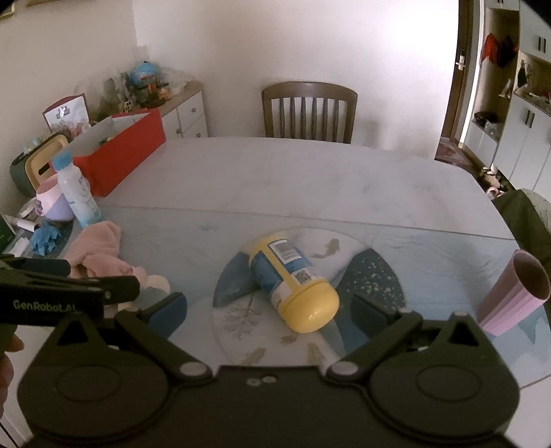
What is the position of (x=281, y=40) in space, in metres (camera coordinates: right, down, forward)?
(0.045, -0.910, 0.932)

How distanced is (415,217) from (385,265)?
5.59 inches

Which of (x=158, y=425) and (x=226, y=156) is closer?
(x=158, y=425)

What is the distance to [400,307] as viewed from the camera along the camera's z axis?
289 mm

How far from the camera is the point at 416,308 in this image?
0.285 m

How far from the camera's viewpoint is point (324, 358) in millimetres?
253

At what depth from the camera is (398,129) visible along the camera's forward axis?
1.164m

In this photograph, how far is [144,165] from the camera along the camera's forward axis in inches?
23.06

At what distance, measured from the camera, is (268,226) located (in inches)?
15.88

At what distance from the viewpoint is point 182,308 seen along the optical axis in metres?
0.115

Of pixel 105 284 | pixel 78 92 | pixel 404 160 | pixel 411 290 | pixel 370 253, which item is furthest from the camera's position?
pixel 78 92

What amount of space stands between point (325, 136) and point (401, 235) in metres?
1.002

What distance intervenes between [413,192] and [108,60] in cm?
130.3

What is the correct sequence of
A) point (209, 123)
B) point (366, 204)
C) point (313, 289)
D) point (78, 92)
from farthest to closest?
1. point (209, 123)
2. point (78, 92)
3. point (366, 204)
4. point (313, 289)

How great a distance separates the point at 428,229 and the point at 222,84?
1.179m

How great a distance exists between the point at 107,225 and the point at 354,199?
44.0cm

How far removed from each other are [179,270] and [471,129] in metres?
3.251

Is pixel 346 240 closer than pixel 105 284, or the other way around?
pixel 105 284

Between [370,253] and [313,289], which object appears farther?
[370,253]

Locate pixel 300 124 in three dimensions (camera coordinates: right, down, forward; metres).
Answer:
(0.149, -0.574, 1.222)

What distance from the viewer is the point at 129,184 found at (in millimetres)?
526

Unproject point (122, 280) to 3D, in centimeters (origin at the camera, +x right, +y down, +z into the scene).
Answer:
(-10.2, 3.0, 15.1)

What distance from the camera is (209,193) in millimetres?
475
